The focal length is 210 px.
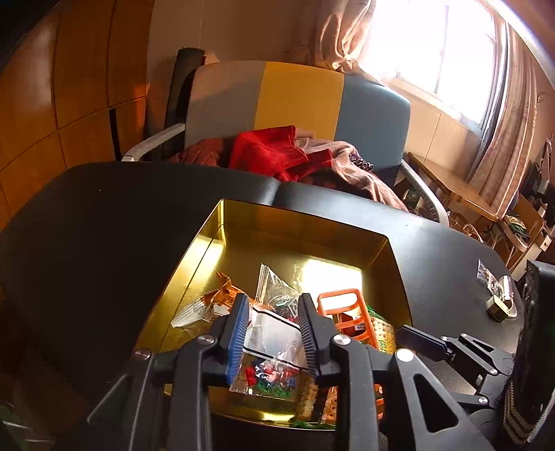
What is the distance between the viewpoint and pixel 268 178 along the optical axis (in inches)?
20.18

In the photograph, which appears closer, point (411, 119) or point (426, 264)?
point (426, 264)

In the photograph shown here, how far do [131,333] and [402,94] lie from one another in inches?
60.98

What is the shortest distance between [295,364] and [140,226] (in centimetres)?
34.6

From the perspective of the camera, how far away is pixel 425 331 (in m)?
0.248

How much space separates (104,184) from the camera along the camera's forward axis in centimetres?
43.6

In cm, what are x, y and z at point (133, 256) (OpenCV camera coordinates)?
(-22.4, 2.3, 28.8)

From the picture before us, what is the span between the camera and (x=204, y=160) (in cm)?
70.3

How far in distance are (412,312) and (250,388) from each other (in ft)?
0.906

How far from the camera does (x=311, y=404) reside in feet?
0.480

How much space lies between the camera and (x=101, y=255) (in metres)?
0.276

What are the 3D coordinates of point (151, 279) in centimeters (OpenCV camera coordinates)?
(-17.4, 5.3, 26.6)

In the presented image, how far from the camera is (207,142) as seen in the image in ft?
2.495

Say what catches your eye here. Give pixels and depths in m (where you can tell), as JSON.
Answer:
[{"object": "orange plastic rack", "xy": [343, 308]}, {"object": "little clear bag", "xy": [489, 280]}, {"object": "orange-and-clear wrapper", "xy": [222, 297]}, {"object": "gold tin", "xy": [302, 217], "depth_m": 0.318}]

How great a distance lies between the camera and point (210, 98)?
84.7cm

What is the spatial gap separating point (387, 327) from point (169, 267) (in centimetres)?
30.3

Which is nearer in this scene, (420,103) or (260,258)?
(260,258)

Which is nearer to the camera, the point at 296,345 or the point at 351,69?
the point at 296,345
